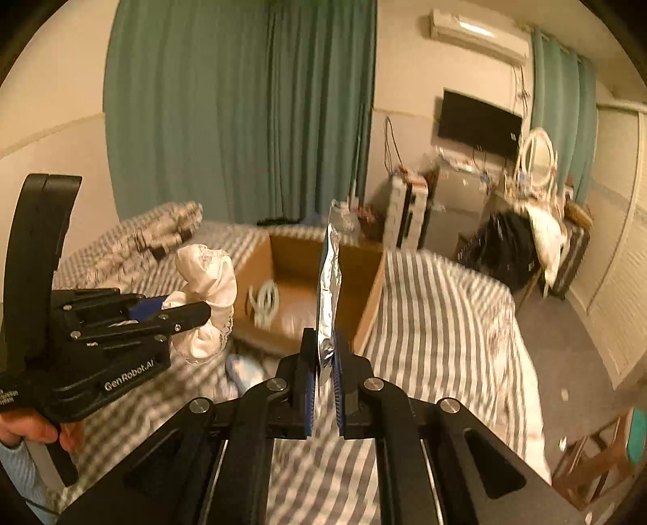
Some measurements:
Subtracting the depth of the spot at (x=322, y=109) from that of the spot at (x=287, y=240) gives -4.5 feet.
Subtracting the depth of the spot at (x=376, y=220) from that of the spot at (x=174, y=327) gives -6.0 feet.
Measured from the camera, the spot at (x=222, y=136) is 4.6 feet away.
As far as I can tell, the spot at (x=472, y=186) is 4.9 feet from the camera.
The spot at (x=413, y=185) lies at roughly 5.1 feet from the camera.
